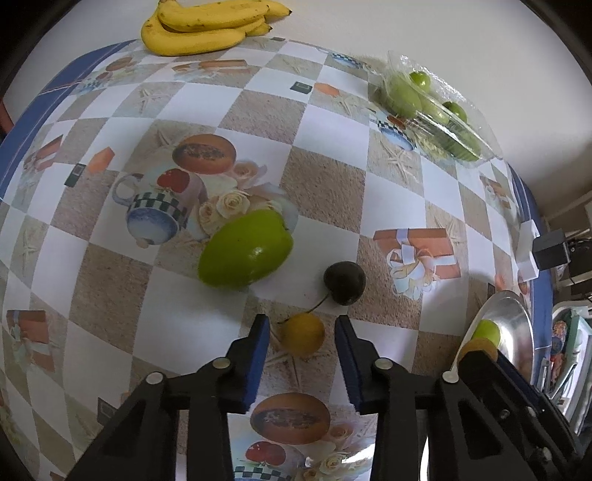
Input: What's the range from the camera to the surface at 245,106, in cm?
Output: It's 16.9 cm away.
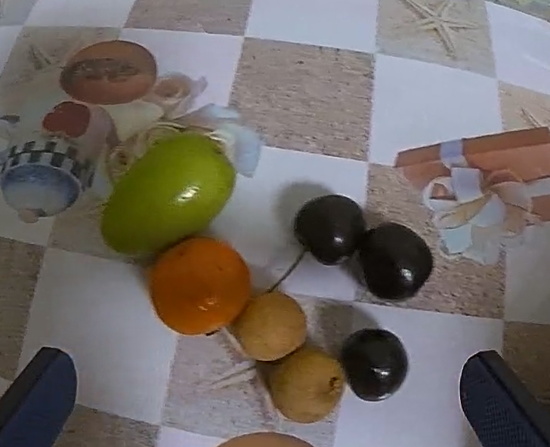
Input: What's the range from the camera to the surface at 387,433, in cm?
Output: It's 16.3 cm away.
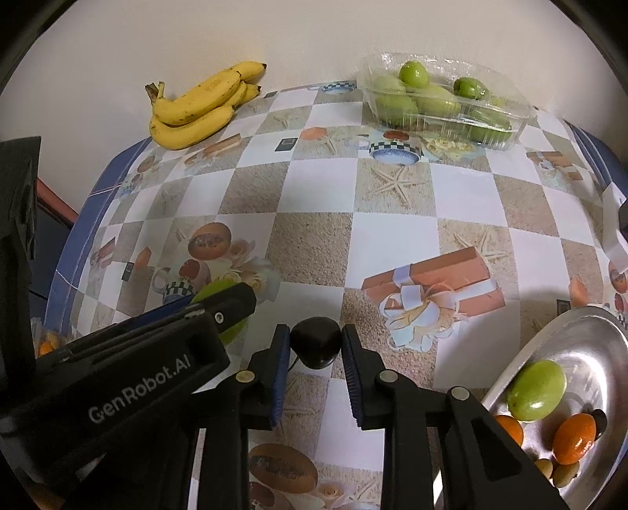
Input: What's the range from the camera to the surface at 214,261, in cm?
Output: It's 20.0 cm away.
